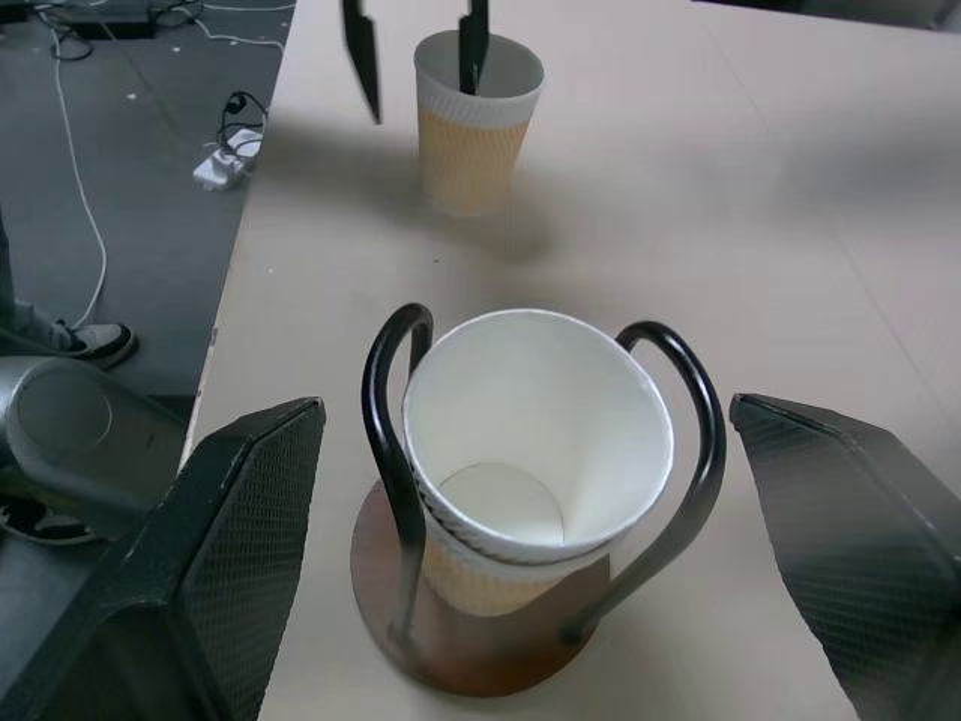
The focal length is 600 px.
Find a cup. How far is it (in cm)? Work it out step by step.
Position in the image: (472, 134)
Endpoints: (419, 123), (527, 123)
Size in pixels = 527 - 419 = 108 px
True size: about 5.9 cm
Depth = focal length * true size / size in pixels = 600 * 5.9 / 108 = 32.8 cm
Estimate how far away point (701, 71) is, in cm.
53.4
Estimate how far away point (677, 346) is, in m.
0.161
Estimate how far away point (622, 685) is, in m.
0.220
